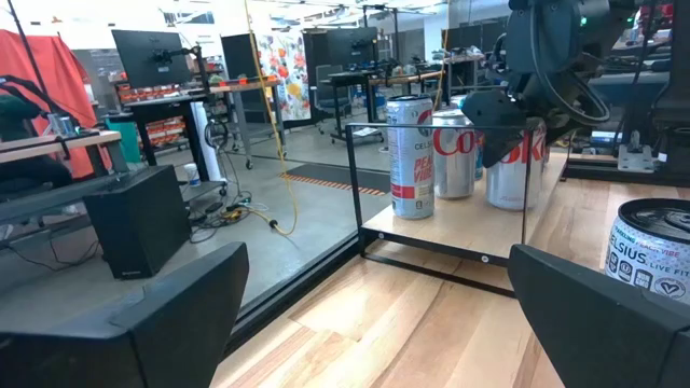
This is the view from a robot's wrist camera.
nearer the camera? point 202,141 or point 455,142
1. point 455,142 2. point 202,141
Answer: 1
What is the true 3D distance from point 429,175 to point 455,142?
1. 0.02 m 2. 0.07 m 3. 0.04 m
Answer: 2
depth of point 290,328
1. 1.57 m 2. 0.35 m 3. 0.74 m 4. 0.16 m
Answer: 2
What's the depth of point 74,19 in this frame?
1. 2.02 m 2. 3.36 m 3. 0.73 m 4. 1.21 m
Answer: 2
What's the distance to point 429,175 from the camera position?
1. 0.32 m 2. 0.46 m 3. 0.15 m 4. 0.22 m
Answer: 2
Where along the depth axis is point 162,113, counting from the camera?
1. 5.13 m 2. 11.17 m 3. 2.36 m
Answer: 3
From this vantage point, how far off is point 100,217?
1. 0.54 m 2. 0.97 m 3. 1.76 m 4. 0.30 m
Answer: 3
